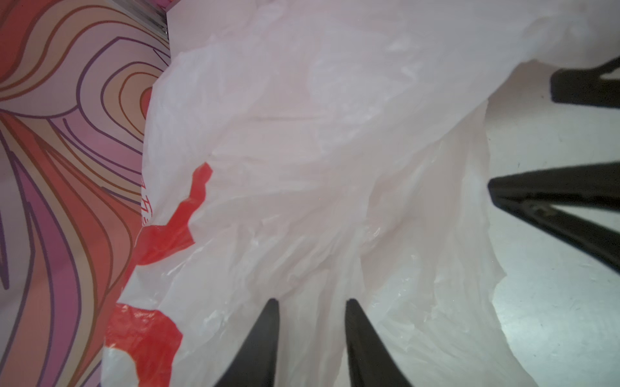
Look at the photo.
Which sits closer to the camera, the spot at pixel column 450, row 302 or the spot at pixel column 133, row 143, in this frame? The spot at pixel column 450, row 302.
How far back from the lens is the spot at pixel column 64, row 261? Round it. 28 cm.
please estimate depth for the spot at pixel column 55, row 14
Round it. 33 cm.
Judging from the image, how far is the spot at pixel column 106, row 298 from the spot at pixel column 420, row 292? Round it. 42 cm.
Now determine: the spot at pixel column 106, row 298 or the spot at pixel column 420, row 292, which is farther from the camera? The spot at pixel column 106, row 298.
